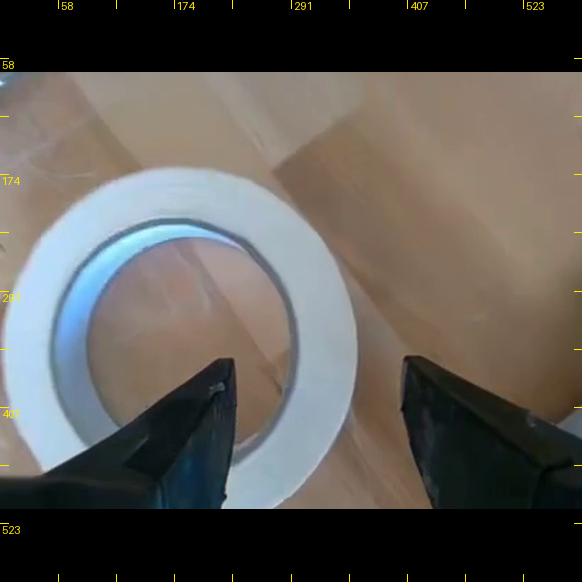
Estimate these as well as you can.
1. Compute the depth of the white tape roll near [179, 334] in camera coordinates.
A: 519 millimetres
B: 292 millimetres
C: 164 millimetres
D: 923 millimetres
C
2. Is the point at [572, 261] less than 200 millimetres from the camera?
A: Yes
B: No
A
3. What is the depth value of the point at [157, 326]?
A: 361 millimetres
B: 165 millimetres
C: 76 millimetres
B
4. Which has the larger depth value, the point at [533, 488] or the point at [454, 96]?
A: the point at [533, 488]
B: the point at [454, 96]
B
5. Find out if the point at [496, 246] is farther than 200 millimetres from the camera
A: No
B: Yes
A
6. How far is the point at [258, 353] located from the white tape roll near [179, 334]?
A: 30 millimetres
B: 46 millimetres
A
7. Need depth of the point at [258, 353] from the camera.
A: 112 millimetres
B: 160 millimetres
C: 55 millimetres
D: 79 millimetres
B
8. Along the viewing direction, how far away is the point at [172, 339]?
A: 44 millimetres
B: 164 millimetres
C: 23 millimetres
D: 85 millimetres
B
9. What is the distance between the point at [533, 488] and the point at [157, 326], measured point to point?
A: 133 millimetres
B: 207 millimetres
A
